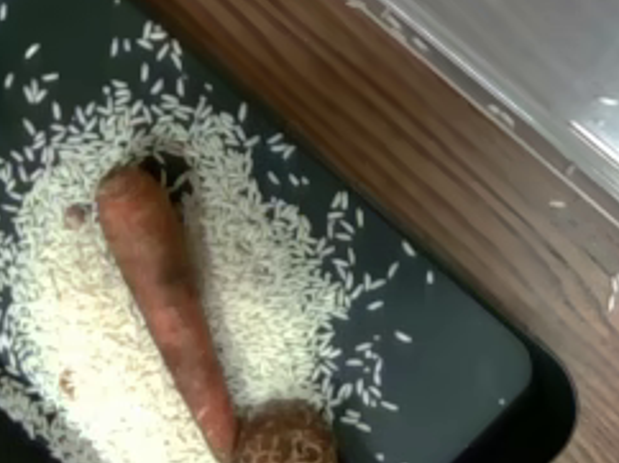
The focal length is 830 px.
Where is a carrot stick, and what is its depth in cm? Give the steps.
Pixel: (141, 228)
Edges: (115, 171), (237, 427)
Span in the image = √((237 − 115)² + (427 − 171)²) = 284 px
True span ≈ 10.7 cm
Distance = focal length × true span / span in the image = 830 × 10.7 / 284 = 31.3 cm
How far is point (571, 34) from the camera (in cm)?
28.3
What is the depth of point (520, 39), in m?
0.285
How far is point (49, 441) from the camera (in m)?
0.344
